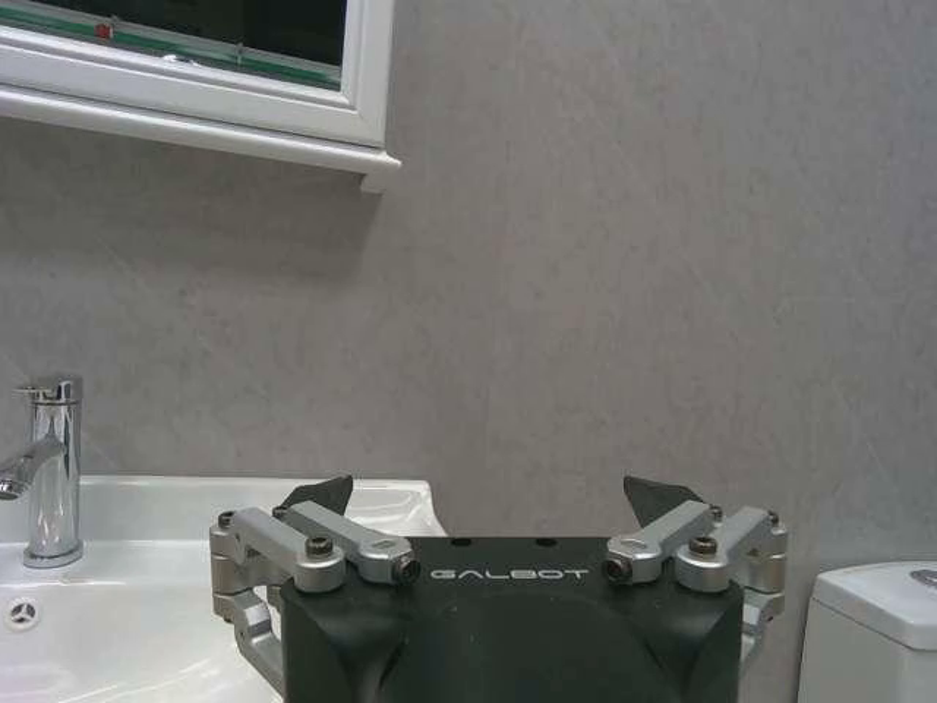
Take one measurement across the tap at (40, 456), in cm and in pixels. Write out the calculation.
Actual size ≈ 19.3 cm
Edges: (40, 378), (42, 567)
Size in pixels = √((42 - 40)² + (567 - 378)²) = 189 px
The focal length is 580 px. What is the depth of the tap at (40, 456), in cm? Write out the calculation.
Depth = focal length · actual size / size in pixels = 580 · 19.3 / 189 = 59.2 cm
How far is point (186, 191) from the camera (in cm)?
66.2
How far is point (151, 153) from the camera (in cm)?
64.9
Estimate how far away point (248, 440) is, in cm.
70.0
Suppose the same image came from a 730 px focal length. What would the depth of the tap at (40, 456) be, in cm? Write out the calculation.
Depth = focal length · actual size / size in pixels = 730 · 19.3 / 189 = 74.5 cm
